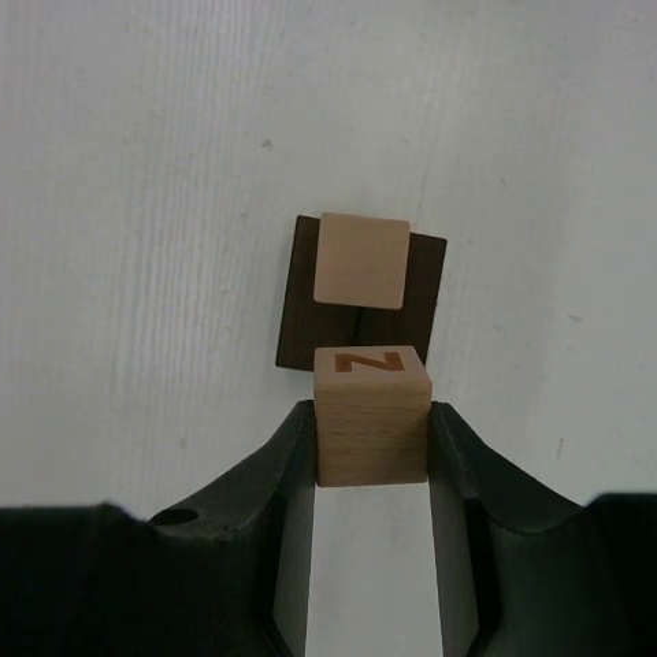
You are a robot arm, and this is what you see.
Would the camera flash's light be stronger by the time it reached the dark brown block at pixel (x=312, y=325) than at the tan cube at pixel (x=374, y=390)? no
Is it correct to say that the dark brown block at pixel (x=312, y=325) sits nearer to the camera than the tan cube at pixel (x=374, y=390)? no
